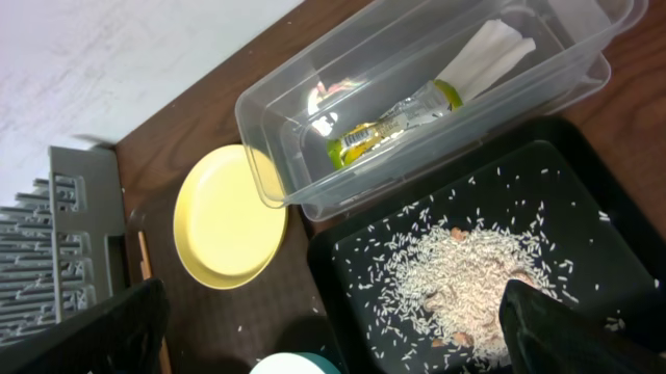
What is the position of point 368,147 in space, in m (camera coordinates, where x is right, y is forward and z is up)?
(0.038, 0.333, 0.038)

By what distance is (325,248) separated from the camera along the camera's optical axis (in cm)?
38.2

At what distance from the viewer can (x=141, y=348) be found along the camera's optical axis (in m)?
0.08

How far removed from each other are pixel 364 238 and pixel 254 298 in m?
0.16

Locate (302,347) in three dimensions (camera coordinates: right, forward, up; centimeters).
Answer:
(-3.1, 37.7, -18.2)

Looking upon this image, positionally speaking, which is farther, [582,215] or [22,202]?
[22,202]

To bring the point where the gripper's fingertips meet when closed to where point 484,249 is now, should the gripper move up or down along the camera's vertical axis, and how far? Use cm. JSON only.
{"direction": "down", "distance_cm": 2.5}

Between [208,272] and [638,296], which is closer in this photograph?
[638,296]

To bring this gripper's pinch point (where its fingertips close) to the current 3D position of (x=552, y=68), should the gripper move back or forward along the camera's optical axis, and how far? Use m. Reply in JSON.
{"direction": "forward", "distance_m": 0.152}

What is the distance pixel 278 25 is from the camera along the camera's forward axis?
48.1 centimetres

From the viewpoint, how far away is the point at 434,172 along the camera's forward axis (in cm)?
34.2

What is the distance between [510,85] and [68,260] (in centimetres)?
56.6

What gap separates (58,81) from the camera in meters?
0.45

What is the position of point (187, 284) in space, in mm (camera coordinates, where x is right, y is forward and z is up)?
(-197, 466, -137)

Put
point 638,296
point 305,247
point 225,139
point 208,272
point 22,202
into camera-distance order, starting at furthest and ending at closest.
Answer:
point 22,202, point 225,139, point 208,272, point 305,247, point 638,296

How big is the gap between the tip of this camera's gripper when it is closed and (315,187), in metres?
0.22

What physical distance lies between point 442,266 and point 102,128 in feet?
1.88

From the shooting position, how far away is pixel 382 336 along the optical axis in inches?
13.42

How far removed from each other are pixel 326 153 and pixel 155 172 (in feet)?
1.01

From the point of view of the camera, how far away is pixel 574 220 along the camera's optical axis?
287 mm

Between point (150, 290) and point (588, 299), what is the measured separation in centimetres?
32.5

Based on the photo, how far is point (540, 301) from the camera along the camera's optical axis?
7.9 cm

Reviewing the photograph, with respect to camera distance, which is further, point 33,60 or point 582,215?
point 33,60

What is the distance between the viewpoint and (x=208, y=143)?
1.636 feet

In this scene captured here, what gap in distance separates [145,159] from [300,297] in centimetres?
36.6

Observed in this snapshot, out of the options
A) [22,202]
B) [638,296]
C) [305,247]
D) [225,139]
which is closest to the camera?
[638,296]

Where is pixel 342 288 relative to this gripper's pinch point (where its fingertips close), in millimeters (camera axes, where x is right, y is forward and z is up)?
(14, 273, -77)
